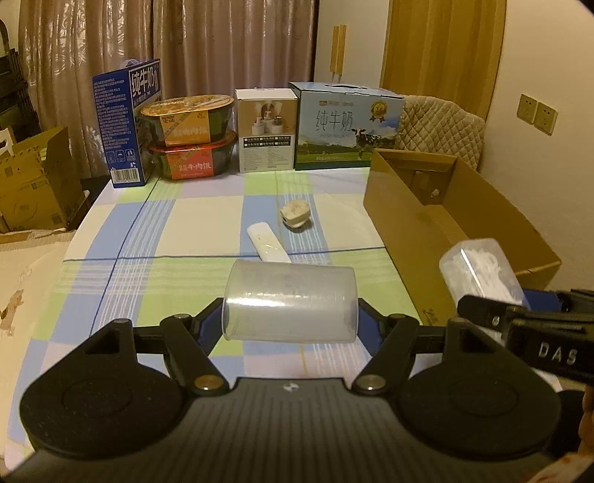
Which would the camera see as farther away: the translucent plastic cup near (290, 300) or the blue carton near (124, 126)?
The blue carton.

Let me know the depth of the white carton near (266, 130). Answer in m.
0.584 meters.

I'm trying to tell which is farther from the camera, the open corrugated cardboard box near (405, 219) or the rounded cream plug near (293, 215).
The rounded cream plug.

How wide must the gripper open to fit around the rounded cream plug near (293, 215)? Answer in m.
0.053 meters.

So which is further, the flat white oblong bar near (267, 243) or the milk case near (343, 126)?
The milk case.

